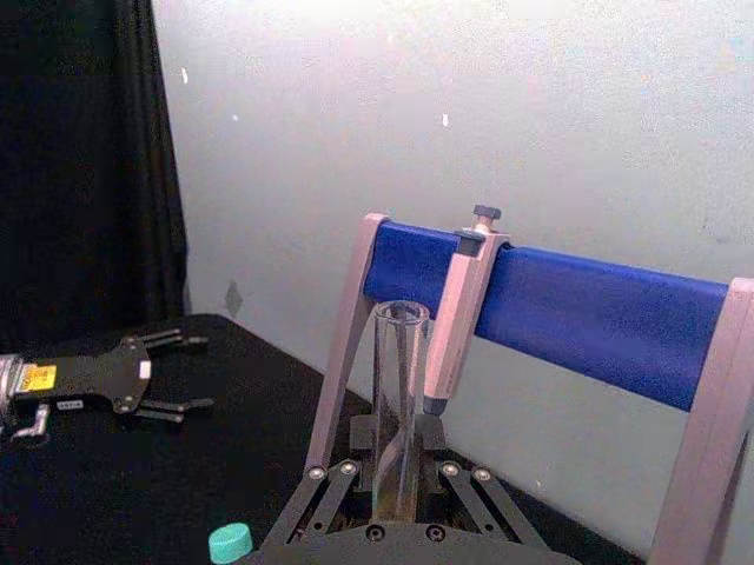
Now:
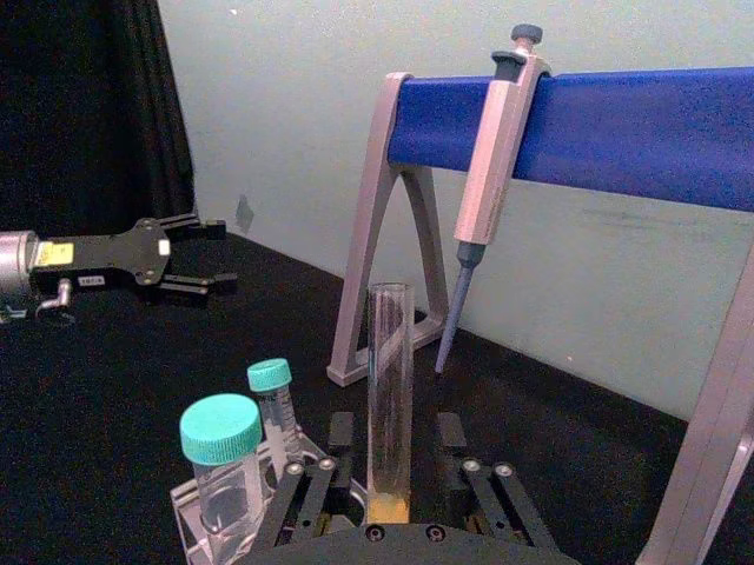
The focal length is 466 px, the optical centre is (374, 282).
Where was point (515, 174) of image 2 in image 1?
[477, 332]
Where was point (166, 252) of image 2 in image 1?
[147, 375]
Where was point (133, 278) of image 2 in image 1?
[111, 405]
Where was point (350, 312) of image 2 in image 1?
[323, 434]
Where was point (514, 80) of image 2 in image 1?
[474, 255]
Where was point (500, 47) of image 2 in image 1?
[472, 188]
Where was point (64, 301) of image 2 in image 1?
[40, 430]
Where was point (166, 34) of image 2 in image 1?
[171, 126]
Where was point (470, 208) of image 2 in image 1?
[433, 366]
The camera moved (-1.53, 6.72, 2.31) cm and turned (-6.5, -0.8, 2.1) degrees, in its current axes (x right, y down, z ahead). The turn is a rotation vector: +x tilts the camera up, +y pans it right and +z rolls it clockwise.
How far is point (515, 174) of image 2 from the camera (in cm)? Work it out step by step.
In image 1: (477, 332)
Lens distortion: small
Without the rotation = (477, 332) rotated by (6.5, 0.8, -2.1) degrees = (484, 275)
Shift in y = 275 − 174 = 101 px
Pixels from centre = 275 − 282 = -7 px
Depth = (focal length × move down − pixels from centre × move ahead) ÷ shift = (466 × 6.72 − (-7) × 2.31) ÷ 101 = (3131.52 − (-16.17)) ÷ 101 = 3147.69 ÷ 101 = 31.2 cm
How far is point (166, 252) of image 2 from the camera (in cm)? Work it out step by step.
In image 1: (147, 375)
Lens distortion: small
Without the rotation = (147, 375) rotated by (6.5, 0.8, -2.1) degrees = (161, 328)
Shift in y = 328 − 252 = 76 px
Pixels from centre = 328 − 282 = 46 px
Depth = (focal length × move down − pixels from centre × move ahead) ÷ shift = (466 × 6.72 − 46 × 2.31) ÷ 76 = (3131.52 − 106.26) ÷ 76 = 3025.26 ÷ 76 = 39.8 cm
